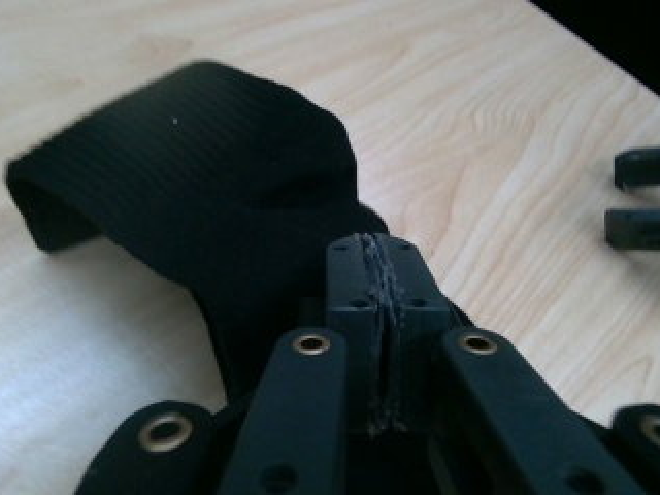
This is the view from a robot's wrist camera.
What's the distance between the sock seen at 196,163 and point 646,341? [inches] 9.0 inches.
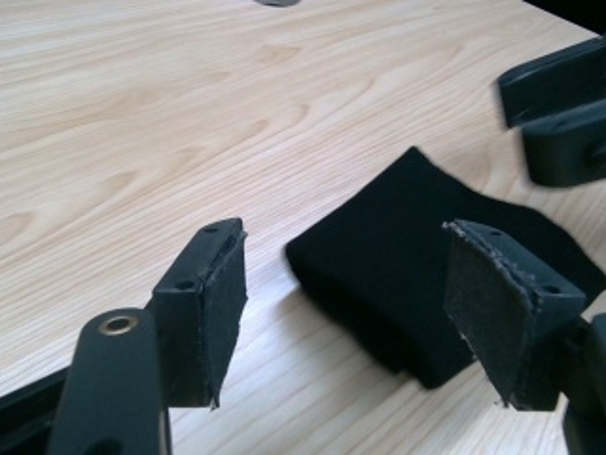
What's the distance between point 269,304 and point 16,302? [inches] 3.9 inches.
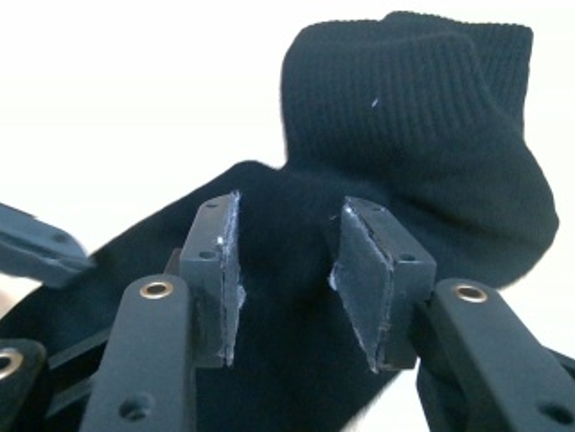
What's the distance between the tabletop seen at 58,89 and point 212,328? [inches] 7.0 inches.
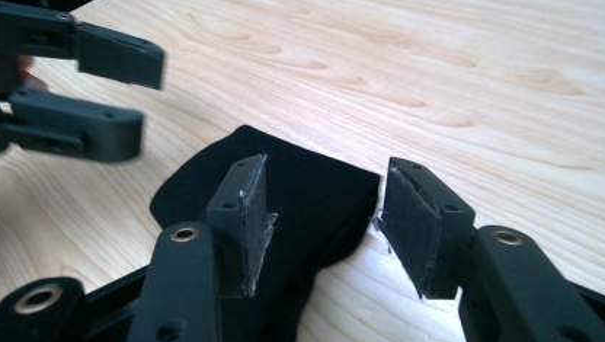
What's the distance between point 217,203 and point 418,176? [inches] 2.2 inches.
